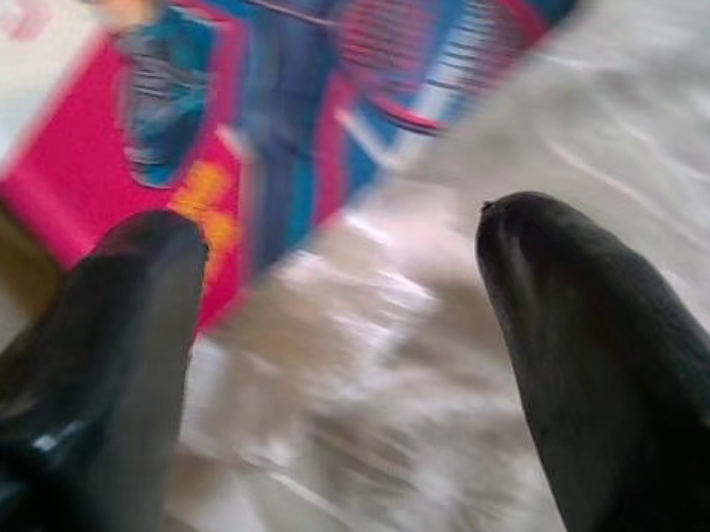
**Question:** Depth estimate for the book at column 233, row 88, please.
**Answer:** It's roughly 133 mm from the lens.

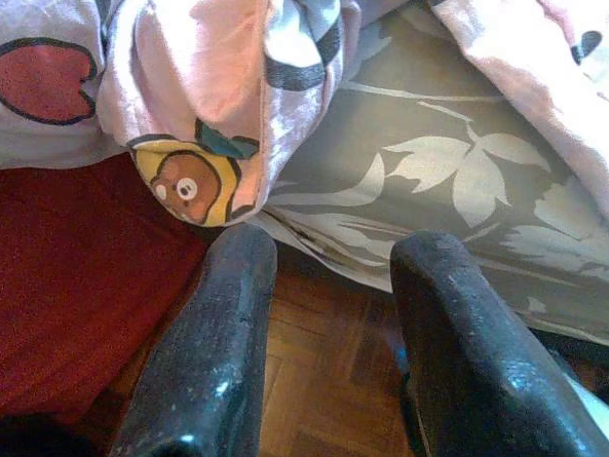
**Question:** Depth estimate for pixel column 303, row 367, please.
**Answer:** It's roughly 601 mm from the lens.

